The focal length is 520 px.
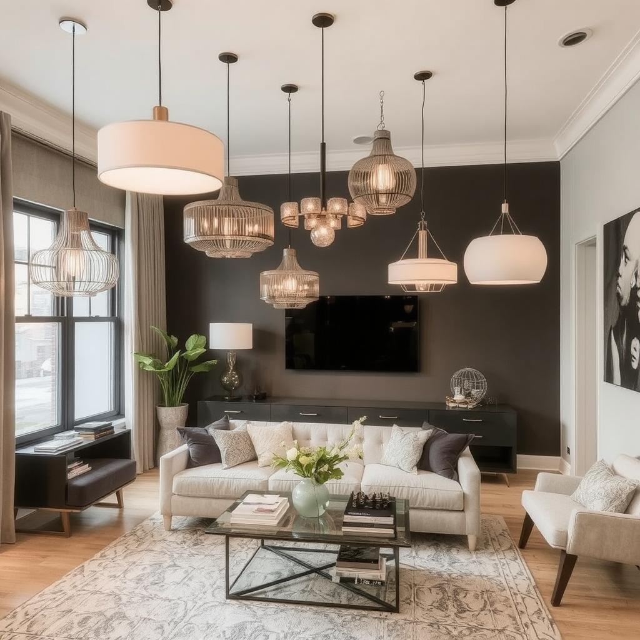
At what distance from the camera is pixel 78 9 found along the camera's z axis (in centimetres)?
290

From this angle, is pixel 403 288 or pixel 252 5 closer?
pixel 252 5

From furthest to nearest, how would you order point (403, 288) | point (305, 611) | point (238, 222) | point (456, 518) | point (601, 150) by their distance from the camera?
point (403, 288), point (601, 150), point (456, 518), point (305, 611), point (238, 222)

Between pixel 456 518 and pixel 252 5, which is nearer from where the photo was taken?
pixel 252 5

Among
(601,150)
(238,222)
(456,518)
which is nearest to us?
(238,222)

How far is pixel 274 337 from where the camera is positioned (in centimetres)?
581

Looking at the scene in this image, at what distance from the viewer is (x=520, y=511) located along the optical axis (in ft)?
13.8

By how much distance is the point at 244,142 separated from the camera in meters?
5.24

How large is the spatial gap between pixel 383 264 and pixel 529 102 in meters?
2.07

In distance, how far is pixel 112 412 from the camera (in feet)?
17.7

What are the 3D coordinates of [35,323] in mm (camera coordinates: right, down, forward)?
(-2379, 29, 4348)

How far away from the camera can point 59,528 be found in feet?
12.7

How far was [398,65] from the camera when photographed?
358 cm

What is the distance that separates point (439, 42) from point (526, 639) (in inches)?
133

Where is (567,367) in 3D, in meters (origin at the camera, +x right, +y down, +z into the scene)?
(2.42, 0.46, 5.08)

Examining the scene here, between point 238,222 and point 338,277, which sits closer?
point 238,222

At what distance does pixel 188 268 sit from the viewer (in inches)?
237

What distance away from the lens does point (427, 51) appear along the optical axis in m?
3.38

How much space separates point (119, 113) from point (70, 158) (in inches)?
24.5

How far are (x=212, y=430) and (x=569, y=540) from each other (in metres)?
2.59

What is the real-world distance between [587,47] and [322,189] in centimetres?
213

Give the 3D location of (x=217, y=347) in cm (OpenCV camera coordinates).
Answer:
(-106, 29, 533)

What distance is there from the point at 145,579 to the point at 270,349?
3033 millimetres
